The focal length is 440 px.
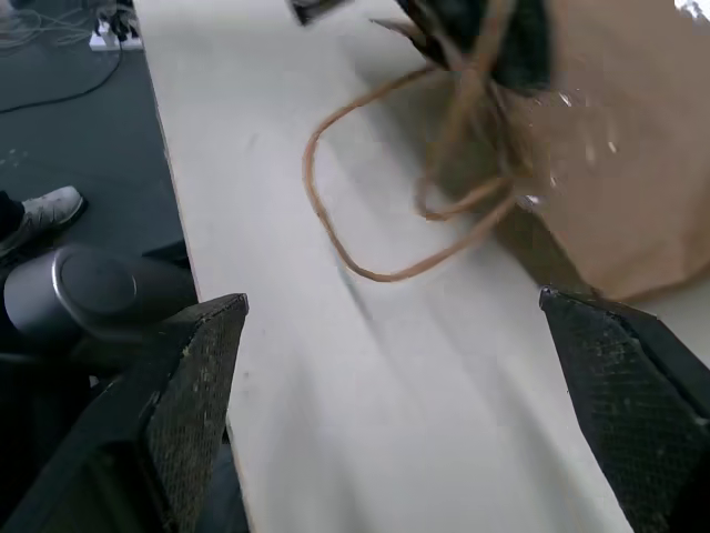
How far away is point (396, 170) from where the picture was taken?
212 millimetres

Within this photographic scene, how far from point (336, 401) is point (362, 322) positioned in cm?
3.3

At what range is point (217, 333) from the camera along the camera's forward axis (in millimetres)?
85

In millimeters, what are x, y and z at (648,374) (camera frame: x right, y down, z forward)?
(46, 16, 66)

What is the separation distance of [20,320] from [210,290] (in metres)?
0.21

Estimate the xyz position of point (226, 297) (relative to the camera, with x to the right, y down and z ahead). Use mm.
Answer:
(-28, 7, 100)

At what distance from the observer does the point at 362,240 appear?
0.19 m

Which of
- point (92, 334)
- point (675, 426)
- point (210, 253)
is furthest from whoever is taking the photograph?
point (92, 334)

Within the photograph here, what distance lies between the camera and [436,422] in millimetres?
158

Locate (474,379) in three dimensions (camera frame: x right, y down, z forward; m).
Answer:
(0.047, 0.042, 0.164)

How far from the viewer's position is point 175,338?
7.3cm

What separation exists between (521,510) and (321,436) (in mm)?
71

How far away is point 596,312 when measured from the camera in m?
0.08

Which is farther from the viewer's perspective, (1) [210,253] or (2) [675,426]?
(1) [210,253]

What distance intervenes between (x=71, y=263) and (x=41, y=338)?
5.9 centimetres

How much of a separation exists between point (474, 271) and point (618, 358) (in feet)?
0.36

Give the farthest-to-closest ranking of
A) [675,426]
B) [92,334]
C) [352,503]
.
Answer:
[92,334]
[352,503]
[675,426]

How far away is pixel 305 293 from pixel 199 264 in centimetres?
5.2

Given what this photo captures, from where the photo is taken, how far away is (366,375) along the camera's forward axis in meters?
0.17

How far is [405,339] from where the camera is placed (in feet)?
0.57

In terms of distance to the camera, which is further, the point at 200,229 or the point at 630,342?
the point at 200,229

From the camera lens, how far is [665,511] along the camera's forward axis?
62mm

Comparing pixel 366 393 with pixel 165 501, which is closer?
pixel 165 501
